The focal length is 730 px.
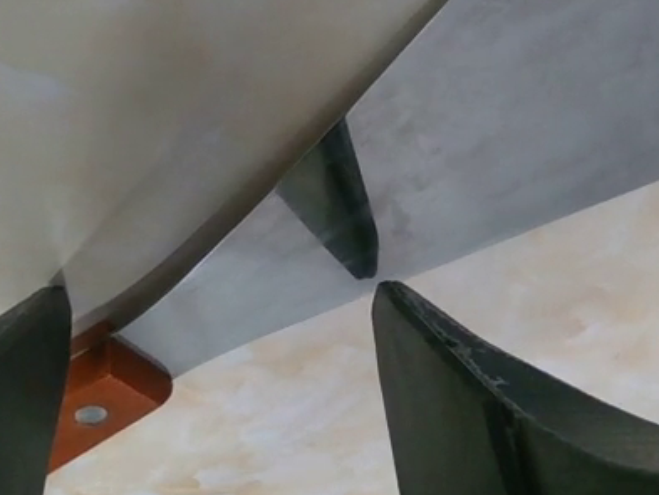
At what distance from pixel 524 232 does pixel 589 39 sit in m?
0.048

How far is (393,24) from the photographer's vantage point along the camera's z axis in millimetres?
120

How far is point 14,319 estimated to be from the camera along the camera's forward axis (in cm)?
11.2

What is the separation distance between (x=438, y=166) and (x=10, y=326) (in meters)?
0.084

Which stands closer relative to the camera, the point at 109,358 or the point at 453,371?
the point at 453,371

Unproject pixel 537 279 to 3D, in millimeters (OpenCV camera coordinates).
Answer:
(48, 7, 180)

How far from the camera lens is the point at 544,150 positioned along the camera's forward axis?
0.150 m

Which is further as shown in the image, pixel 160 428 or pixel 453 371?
pixel 160 428

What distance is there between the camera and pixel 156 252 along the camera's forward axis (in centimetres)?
14.3

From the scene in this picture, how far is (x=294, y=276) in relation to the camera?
15.8 centimetres

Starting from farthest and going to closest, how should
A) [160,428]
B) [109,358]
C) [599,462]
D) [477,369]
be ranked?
[160,428]
[109,358]
[477,369]
[599,462]

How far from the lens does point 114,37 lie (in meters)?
0.108

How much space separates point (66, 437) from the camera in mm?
163

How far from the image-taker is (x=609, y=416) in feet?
0.287

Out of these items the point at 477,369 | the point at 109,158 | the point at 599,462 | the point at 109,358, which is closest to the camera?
the point at 599,462

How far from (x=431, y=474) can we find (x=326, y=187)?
0.056 m

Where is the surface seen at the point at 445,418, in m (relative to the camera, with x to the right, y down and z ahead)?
(0.015, 0.023, 0.104)

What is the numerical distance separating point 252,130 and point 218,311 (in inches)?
1.91

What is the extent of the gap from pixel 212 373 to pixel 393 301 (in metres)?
0.062

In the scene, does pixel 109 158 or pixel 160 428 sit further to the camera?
pixel 160 428

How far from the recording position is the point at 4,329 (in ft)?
0.349

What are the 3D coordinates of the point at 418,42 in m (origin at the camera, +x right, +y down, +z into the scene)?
(0.015, -0.035, 0.124)

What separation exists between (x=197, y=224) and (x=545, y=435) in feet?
0.269
